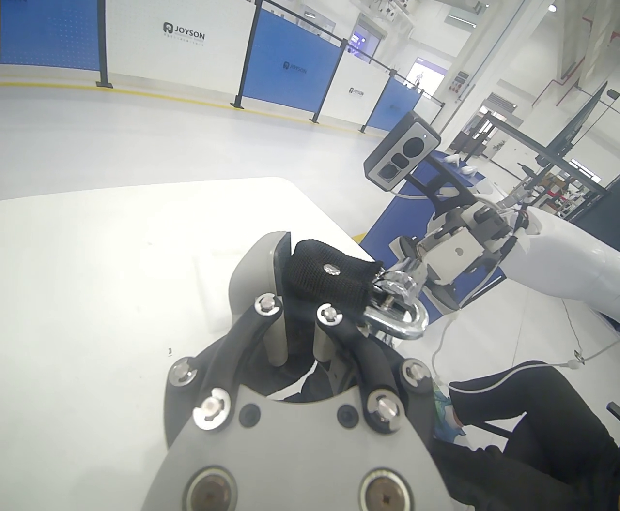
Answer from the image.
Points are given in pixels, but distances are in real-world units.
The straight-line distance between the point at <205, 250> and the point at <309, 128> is 3.88 meters.
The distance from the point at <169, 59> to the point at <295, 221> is 3.01 meters.
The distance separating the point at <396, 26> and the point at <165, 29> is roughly 4.32 meters.
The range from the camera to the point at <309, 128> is 3.72 meters.
